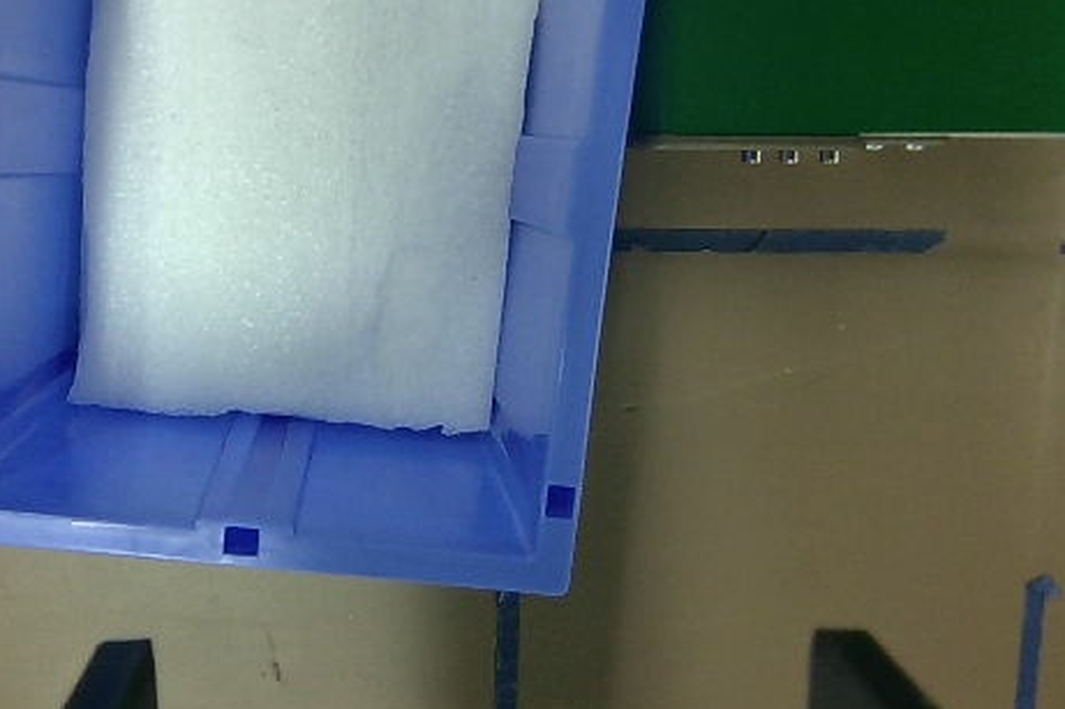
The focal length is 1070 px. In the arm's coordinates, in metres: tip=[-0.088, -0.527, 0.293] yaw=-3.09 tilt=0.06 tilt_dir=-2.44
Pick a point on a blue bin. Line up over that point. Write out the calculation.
Blue bin: at (12, 465)
Going straight down, the gripper lands at: (398, 371)
Offset right in the picture ≈ -0.132 m
Offset up in the picture ≈ -0.016 m
Picture right, in the arm's axes = (cos(yaw), sin(yaw)) = (cos(-3.09), sin(-3.09)) = (-0.999, -0.052)
Picture up, in the arm's axes = (-sin(yaw), cos(yaw)) = (0.052, -0.999)
Move = offset right · picture right + offset up · picture up = -0.132 · (-0.999, -0.052) + (-0.016) · (0.052, -0.999) = (0.131, 0.023) m
Target = tip + move = (-0.088, -0.527) + (0.131, 0.023) = (0.043, -0.504) m
Distance to move = √(0.131² + 0.023²) = 0.133 m
Lined up before moving (within 0.02 m)? 0.133 ≥ 0.02, so no
